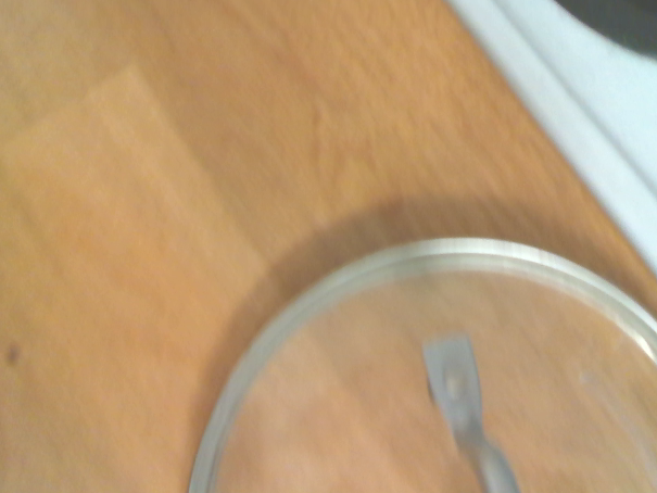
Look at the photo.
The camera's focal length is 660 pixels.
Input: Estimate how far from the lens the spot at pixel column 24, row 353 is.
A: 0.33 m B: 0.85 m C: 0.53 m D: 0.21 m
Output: D: 0.21 m
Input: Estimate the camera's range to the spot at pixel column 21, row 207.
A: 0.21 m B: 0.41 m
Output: A: 0.21 m
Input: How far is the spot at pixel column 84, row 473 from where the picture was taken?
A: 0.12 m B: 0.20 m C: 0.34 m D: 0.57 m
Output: B: 0.20 m
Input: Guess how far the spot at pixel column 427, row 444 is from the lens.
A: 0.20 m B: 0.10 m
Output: A: 0.20 m
